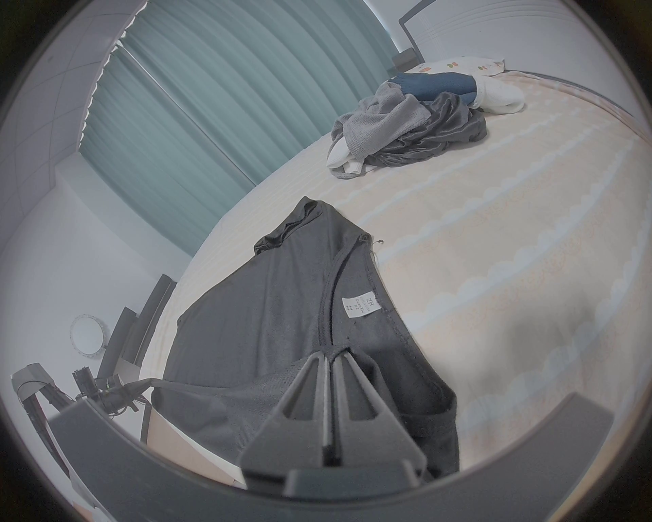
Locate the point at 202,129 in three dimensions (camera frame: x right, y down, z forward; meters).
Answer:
(-1.105, -1.183, 1.137)

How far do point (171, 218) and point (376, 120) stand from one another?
2.582 meters

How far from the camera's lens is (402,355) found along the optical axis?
0.111 metres

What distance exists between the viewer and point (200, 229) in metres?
1.943

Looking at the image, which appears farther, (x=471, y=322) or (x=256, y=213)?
(x=256, y=213)

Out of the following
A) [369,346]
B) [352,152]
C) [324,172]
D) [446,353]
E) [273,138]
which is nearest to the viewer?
[446,353]

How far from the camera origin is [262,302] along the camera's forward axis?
249 mm

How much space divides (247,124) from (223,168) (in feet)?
1.567

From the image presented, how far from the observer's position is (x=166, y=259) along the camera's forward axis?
1.908 metres

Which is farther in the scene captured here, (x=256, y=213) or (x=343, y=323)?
(x=256, y=213)

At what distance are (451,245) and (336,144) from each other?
31.6 centimetres

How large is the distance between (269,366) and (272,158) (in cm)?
166.8

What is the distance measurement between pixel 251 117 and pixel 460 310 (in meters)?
1.755

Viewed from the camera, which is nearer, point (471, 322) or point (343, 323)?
point (471, 322)

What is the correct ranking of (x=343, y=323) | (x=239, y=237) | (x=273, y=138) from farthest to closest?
(x=273, y=138) → (x=239, y=237) → (x=343, y=323)

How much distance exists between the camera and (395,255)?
17.1 cm

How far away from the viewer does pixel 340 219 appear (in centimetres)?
24.4

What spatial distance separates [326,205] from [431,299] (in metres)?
0.215

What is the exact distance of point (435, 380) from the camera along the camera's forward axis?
0.287ft

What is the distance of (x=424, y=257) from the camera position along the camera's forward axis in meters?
0.150

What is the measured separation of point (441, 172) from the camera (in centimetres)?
19.9

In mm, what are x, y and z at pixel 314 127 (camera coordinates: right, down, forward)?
(-92, -1104, 1239)

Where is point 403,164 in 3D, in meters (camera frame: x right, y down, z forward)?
(0.132, -0.162, 0.257)
